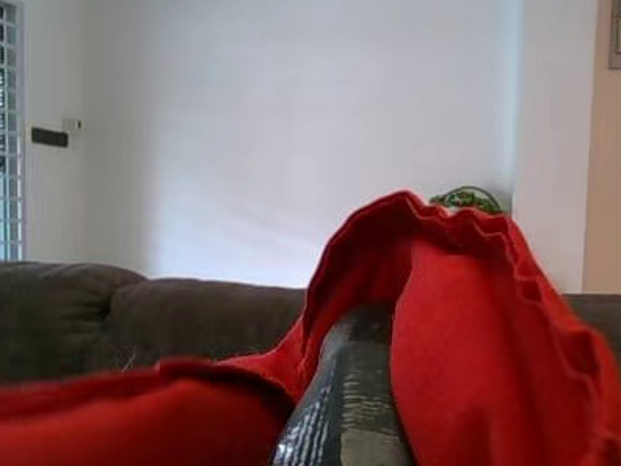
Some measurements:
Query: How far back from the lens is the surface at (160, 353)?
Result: 71.1 centimetres.
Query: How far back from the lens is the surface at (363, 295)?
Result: 9.7 centimetres.
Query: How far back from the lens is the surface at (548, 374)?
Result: 6.1 centimetres.
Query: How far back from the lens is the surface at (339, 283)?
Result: 9.8 centimetres.
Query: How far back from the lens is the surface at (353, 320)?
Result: 8.7 centimetres.
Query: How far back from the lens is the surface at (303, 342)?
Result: 10.0 centimetres.
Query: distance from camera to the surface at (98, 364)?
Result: 76.5 centimetres.
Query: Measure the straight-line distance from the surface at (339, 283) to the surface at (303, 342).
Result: 1.1 centimetres.
